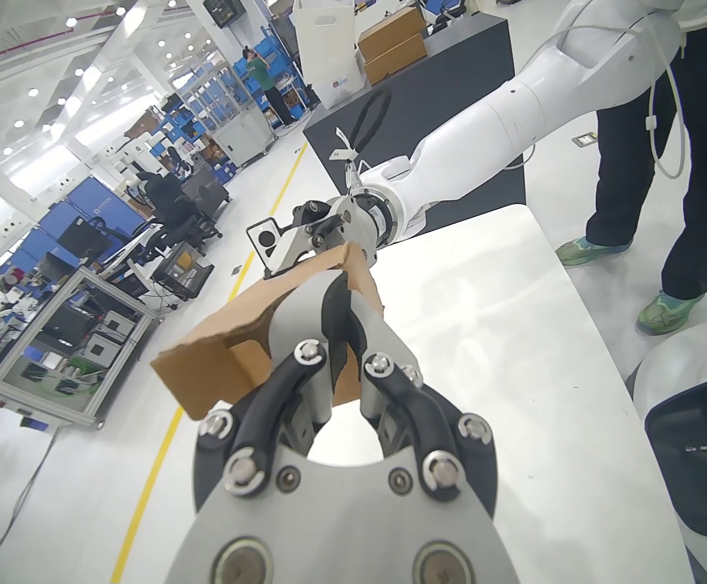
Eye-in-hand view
So how far away from us is the carton at [221, 353] in this picture?
Looks like 5.3 inches.

Out of the spot at pixel [507, 74] and the spot at pixel [529, 102], which one is the farther away?
The spot at pixel [507, 74].

Find the depth of the spot at pixel [221, 256].
122.5 inches.

For this image, is the spot at pixel [492, 88] less than 50 inches away from the camera?
Yes.

Which of the spot at pixel [538, 228] and the spot at pixel [230, 564] is at the greater distance from the camera?
The spot at pixel [538, 228].

What distance is the spot at pixel [142, 113] from the camera at?
The spot at pixel [142, 113] sits about 229.1 inches away.

